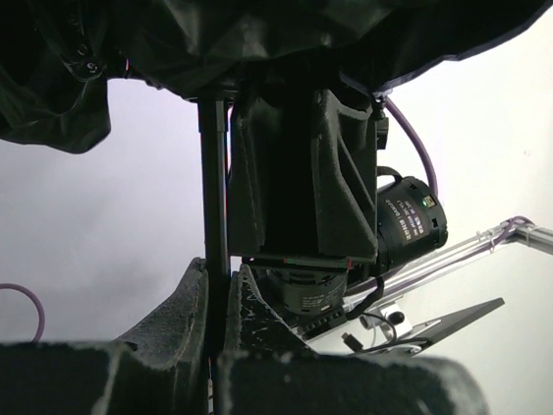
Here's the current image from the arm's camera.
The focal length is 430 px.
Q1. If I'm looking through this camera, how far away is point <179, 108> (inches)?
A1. The z-distance from the camera to point <179, 108> is 22.2 in.

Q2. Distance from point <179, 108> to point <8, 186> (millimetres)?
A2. A straight line from point <8, 186> to point <179, 108> would be 240 mm long.

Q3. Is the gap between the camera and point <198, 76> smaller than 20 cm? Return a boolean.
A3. true

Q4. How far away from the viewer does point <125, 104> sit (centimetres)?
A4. The distance from the camera to point <125, 104> is 53.7 cm.

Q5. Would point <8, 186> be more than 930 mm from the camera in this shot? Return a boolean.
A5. false

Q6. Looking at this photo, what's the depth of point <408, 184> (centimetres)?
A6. The distance between the lens and point <408, 184> is 29.6 cm.

